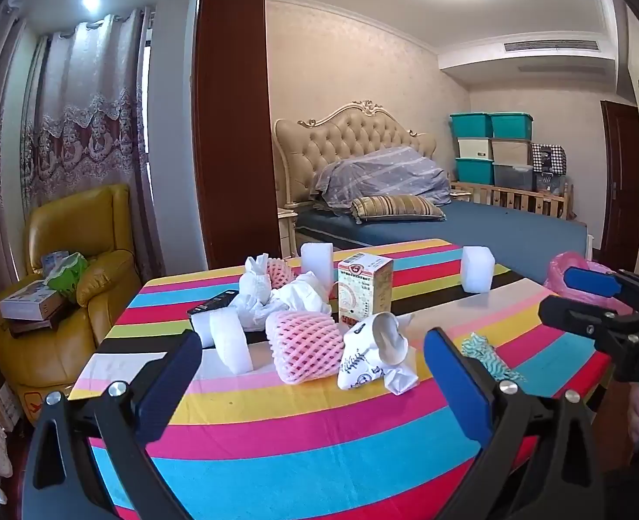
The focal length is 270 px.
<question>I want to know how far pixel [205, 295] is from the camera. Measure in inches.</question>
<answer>About 20.0 inches.</answer>
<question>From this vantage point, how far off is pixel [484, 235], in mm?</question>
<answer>About 1209 millimeters.</answer>
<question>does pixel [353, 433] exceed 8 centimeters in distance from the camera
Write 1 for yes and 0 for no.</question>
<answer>1</answer>
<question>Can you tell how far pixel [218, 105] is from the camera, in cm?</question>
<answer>About 76.3 centimeters.</answer>
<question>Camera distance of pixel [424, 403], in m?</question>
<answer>About 0.224 meters.</answer>
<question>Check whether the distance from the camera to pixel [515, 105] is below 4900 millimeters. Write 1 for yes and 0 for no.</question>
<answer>1</answer>
